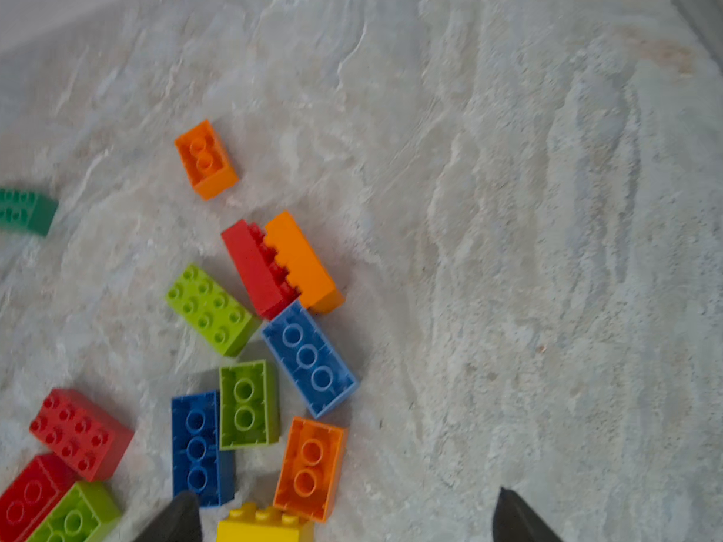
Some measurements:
Input: How much is the width of the blue brick seen at (325,382)?
A: 3.2 cm
B: 1.7 cm
Output: A
Input: Judging by the image, how wide do you think the orange brick seen at (200,147) is?
A: 2.2 cm
B: 3.4 cm
Output: B
Input: How far off is the orange brick seen at (200,147) from whoever took this picture?
A: 32.0 cm
B: 15.1 cm
Output: A
Input: From this photo, how wide is the studs-up lime brick seen at (200,301)?
A: 4.5 cm
B: 3.2 cm
Output: B
Input: Sanity check: how long is the studs-up lime brick seen at (200,301) really?
A: 6.7 cm
B: 2.2 cm
C: 3.9 cm
D: 11.5 cm
Output: A
Input: What's the overall length of the orange brick seen at (200,147)?
A: 11.7 cm
B: 5.7 cm
Output: B
